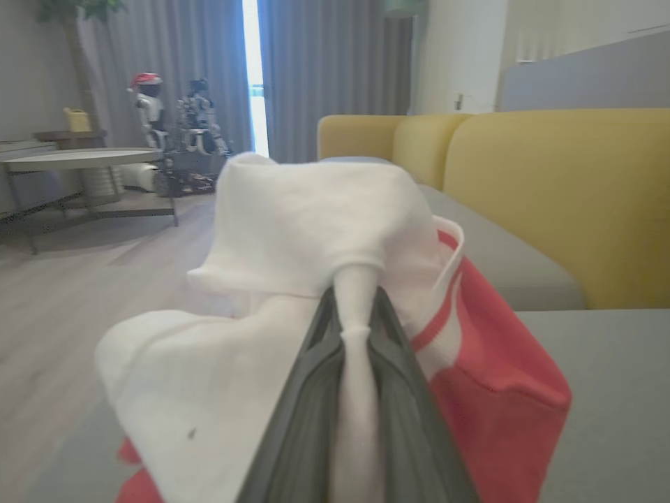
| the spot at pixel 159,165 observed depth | 306.7 centimeters |
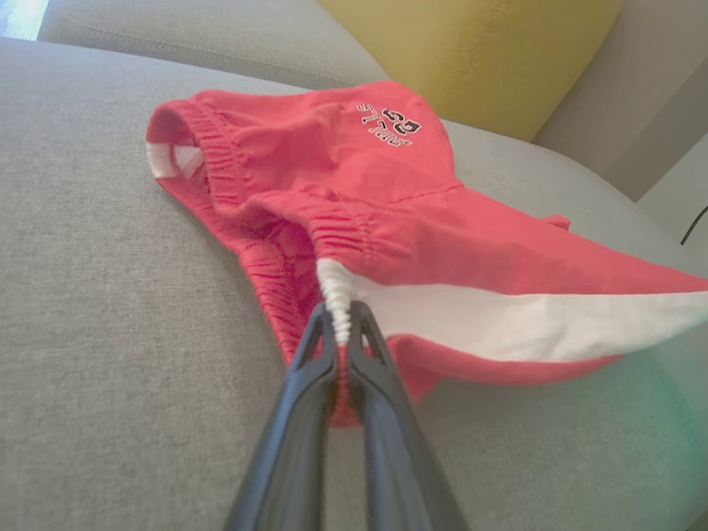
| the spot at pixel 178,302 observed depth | 15.6 centimeters |
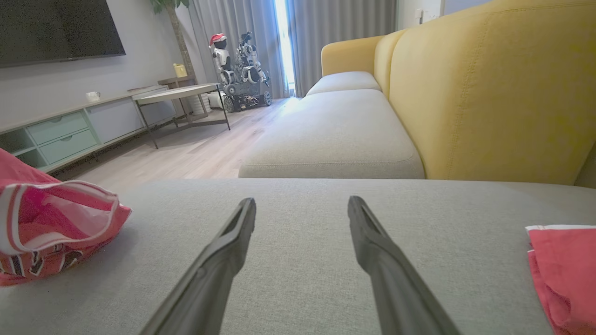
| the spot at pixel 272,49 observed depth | 346.7 centimeters |
